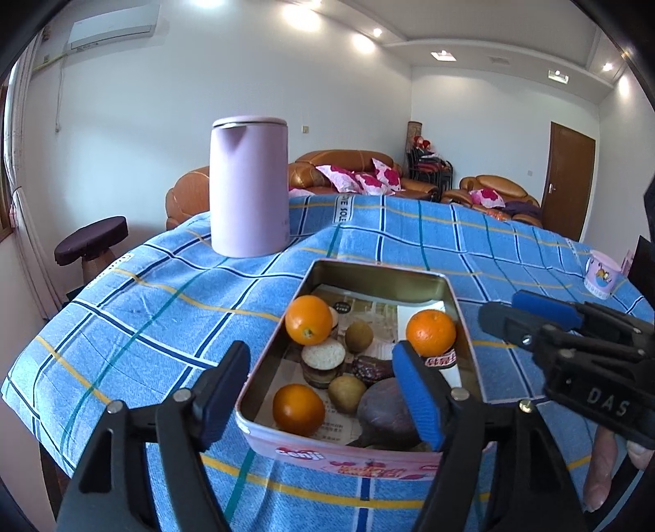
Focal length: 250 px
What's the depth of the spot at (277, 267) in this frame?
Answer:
34.1 cm.
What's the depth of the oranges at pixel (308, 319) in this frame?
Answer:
17.1 cm.
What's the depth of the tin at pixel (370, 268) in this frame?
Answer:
26.6 cm.
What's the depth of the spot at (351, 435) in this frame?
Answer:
14.6 cm.
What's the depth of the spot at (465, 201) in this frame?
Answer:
278.9 cm.
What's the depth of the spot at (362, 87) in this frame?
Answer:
267.9 cm.
